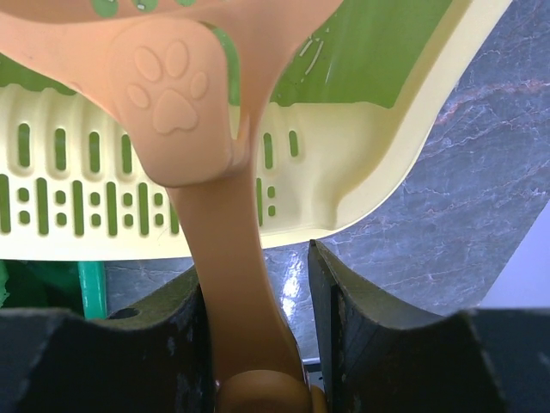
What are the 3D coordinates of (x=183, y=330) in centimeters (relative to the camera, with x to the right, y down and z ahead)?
(-1.8, 2.5, 6.6)

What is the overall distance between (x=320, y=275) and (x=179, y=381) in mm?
54

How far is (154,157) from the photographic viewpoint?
0.234 ft

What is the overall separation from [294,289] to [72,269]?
191 millimetres

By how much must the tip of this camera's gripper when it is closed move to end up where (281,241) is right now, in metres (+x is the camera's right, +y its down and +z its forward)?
(0.007, 0.000, 0.032)

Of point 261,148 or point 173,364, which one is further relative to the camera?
point 261,148

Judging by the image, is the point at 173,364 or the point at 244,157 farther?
the point at 244,157

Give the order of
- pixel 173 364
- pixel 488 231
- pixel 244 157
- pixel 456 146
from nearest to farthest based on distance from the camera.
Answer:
pixel 173 364 < pixel 244 157 < pixel 456 146 < pixel 488 231

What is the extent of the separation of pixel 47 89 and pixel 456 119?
279 mm

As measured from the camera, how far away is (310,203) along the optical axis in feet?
0.535

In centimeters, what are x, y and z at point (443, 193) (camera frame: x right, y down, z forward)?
(15.8, -1.3, 31.2)

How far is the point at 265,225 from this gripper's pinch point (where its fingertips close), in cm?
1.8

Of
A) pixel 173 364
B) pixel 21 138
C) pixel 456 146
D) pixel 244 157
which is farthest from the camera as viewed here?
pixel 456 146

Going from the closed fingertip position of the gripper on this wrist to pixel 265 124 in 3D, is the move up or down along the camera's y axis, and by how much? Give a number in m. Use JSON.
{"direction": "up", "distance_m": 0.055}

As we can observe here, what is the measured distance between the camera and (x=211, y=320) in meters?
0.094

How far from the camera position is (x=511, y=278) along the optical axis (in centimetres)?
41.7

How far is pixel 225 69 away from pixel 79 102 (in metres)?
0.095

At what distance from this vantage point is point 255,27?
7.5cm

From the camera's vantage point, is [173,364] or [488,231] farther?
[488,231]

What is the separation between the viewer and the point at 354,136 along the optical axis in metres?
0.154

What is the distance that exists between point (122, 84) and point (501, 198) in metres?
0.374

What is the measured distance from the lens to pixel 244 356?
3.91 inches

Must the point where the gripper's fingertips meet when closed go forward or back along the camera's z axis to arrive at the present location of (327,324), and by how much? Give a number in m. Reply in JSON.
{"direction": "back", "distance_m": 0.053}

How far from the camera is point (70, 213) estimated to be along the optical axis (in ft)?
0.452

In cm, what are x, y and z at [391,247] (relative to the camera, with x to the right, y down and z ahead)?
(11.7, 4.0, 33.2)

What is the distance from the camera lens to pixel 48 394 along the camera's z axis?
0.105ft
